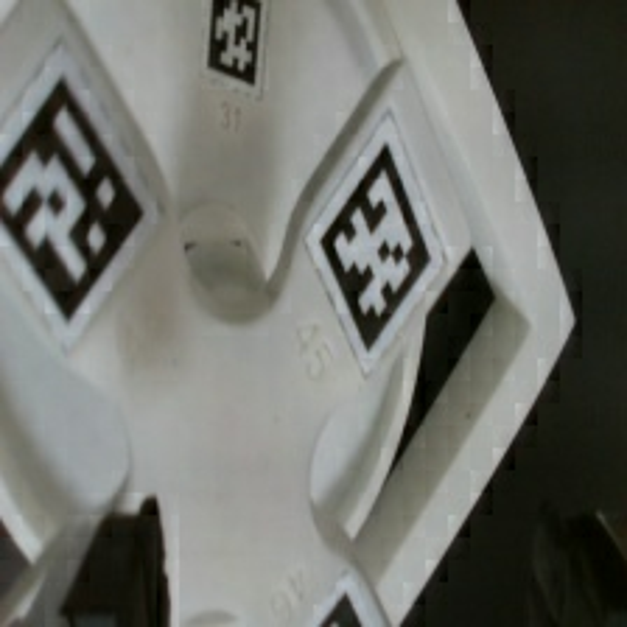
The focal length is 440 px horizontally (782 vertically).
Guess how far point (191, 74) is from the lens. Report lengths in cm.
18.2 centimeters

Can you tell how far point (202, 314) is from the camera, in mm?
89 millimeters

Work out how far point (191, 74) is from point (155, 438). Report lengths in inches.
4.6 inches

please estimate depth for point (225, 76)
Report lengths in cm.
18.5 centimeters

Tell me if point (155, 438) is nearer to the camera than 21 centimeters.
yep

